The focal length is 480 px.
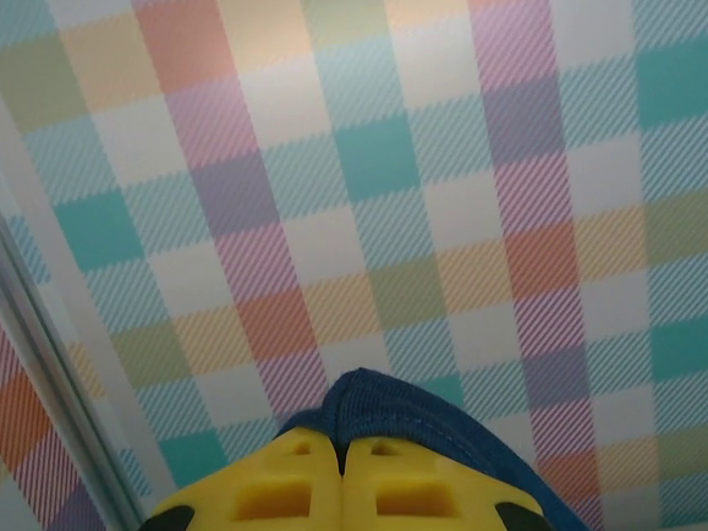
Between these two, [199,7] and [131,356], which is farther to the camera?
[131,356]

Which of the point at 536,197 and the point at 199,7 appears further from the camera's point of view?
the point at 536,197

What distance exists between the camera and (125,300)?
23.57 inches

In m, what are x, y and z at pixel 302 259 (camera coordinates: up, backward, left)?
(0.007, -0.596, 0.064)

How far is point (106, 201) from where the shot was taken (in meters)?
0.560

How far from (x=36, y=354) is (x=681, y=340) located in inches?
33.24

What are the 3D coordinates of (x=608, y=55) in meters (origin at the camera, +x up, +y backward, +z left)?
(0.234, -0.542, -0.284)

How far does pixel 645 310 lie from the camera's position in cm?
64.1

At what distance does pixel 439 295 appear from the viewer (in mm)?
620

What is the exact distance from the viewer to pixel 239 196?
0.568 meters

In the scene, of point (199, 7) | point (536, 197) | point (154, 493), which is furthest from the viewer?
point (154, 493)

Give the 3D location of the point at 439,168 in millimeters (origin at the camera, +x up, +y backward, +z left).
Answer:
(114, -571, -101)

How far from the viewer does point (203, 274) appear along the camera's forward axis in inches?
23.41

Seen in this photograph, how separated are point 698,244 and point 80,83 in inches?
30.16

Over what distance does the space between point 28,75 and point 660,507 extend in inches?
40.76

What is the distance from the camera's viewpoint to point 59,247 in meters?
0.572

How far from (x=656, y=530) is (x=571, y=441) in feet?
0.712

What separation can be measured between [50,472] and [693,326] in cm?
85.3

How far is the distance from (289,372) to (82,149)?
1.218ft

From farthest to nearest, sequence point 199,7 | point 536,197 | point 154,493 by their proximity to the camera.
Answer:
1. point 154,493
2. point 536,197
3. point 199,7

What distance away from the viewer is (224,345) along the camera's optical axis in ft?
2.054

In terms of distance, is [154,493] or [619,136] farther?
[154,493]

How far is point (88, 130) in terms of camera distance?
53.4cm
